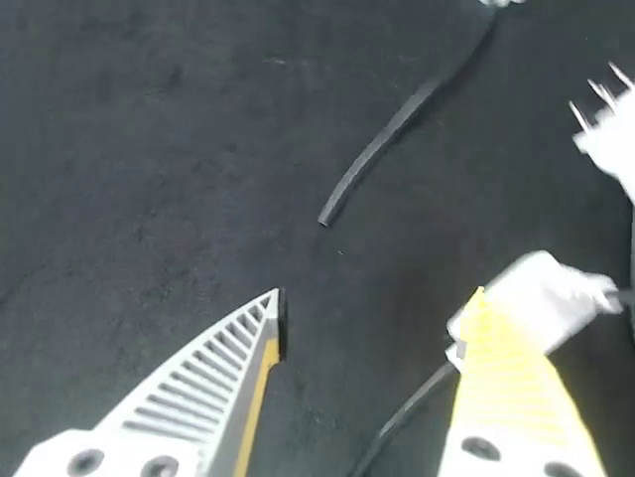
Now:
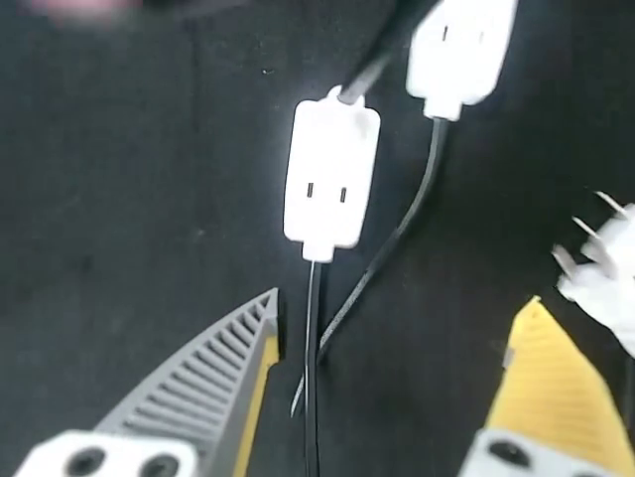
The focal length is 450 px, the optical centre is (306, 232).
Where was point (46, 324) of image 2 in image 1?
[135, 118]
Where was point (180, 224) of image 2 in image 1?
[265, 55]
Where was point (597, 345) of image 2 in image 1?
[599, 199]
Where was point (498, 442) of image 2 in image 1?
on the gripper
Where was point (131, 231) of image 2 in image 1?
[225, 55]
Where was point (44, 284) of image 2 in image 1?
[143, 87]
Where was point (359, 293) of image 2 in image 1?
[400, 127]
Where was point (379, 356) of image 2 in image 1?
[408, 183]
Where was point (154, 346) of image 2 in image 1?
[219, 149]
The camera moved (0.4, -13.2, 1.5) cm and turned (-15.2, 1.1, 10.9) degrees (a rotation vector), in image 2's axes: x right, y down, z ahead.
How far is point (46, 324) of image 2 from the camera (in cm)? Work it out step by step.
In image 1: (135, 118)
Lens distortion: small
Corrected for the turn = (135, 118) rotated by (15.2, -1.1, -10.9) degrees = (74, 19)
Parallax in y = 19 - 324 = -305 px
Pixels from centre = 19 - 232 = -213 px
Depth = (focal length * move down - pixels from centre * move ahead) / parallax = (450 * (-13.2) - (-213) * 1.5) / (-305) = (-5940 - (-319.5)) / (-305) = -5620.5 / (-305) = 18.4 cm
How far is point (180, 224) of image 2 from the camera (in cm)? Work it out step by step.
In image 1: (265, 55)
Lens distortion: small
Corrected for the turn = (265, 55) rotated by (15.2, -1.1, -10.9) degrees = (199, -88)
Parallax in y = -88 - 224 = -312 px
Pixels from centre = -88 - 232 = -320 px
Depth = (focal length * move down - pixels from centre * move ahead) / parallax = (450 * (-13.2) - (-320) * 1.5) / (-312) = (-5940 - (-480)) / (-312) = -5460 / (-312) = 17.5 cm
